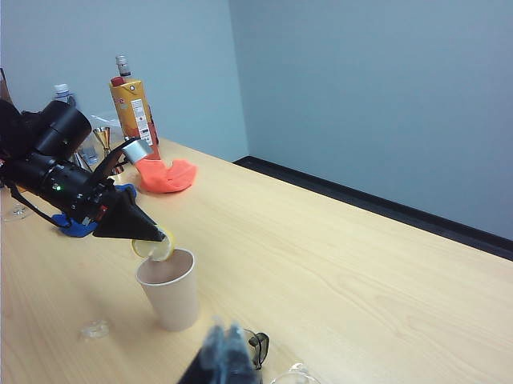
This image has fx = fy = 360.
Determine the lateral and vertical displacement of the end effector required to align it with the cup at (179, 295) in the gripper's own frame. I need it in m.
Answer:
0.102 metres to the left, 0.277 metres down
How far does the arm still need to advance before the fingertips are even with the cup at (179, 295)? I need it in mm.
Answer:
about 264 millimetres
